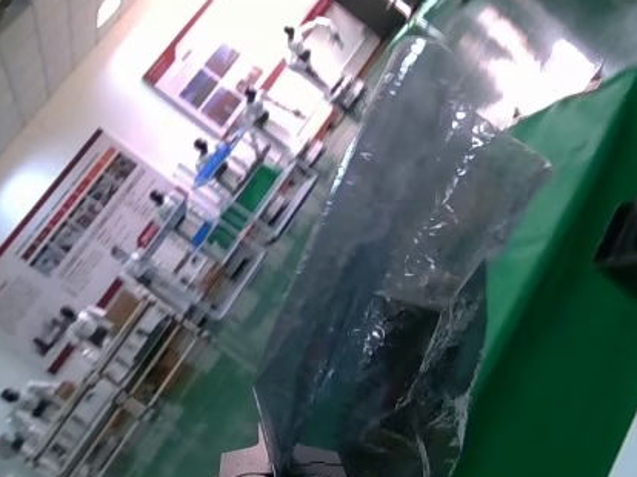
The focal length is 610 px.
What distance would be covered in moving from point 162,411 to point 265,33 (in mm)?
5506

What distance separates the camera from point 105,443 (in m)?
6.891

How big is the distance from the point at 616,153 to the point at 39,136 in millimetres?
8418

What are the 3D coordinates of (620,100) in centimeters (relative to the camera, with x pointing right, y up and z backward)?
(47.1, 21.6, -98.9)

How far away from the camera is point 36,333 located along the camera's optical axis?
7796 millimetres

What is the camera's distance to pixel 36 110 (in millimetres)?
8066

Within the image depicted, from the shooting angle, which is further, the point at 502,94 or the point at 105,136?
the point at 105,136

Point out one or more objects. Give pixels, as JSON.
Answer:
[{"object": "bag", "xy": [411, 256]}]

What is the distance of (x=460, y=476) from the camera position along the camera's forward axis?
812 mm

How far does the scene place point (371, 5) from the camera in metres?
8.584

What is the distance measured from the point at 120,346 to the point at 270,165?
2900 millimetres

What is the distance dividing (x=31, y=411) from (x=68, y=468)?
2.762 feet

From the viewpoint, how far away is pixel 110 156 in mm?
8253

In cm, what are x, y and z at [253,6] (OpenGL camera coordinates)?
(-96.9, 343.2, -879.3)

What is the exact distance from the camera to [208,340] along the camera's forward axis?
7071 mm

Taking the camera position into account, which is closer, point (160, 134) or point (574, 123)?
point (574, 123)

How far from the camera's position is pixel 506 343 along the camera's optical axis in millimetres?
865

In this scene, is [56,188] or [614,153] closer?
[614,153]
